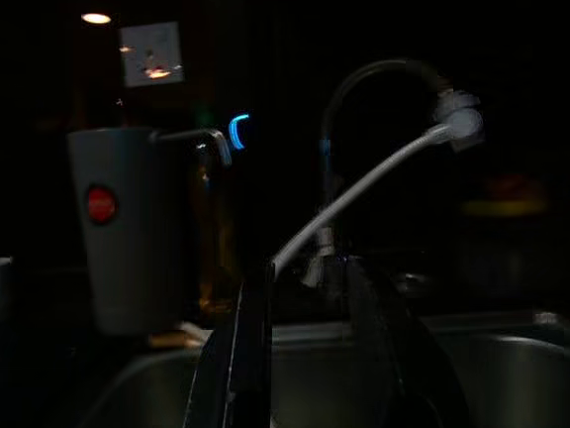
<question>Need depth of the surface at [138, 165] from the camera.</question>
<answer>Approximately 18.0 inches</answer>
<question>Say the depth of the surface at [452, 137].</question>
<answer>Approximately 16.5 inches</answer>
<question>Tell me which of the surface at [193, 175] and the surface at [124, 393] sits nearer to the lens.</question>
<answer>The surface at [124, 393]</answer>
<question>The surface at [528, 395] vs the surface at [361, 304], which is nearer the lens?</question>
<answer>The surface at [361, 304]</answer>
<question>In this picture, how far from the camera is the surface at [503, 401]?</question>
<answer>Approximately 18.3 inches</answer>
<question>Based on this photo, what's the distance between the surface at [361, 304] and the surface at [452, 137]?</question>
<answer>Approximately 14.9 inches</answer>
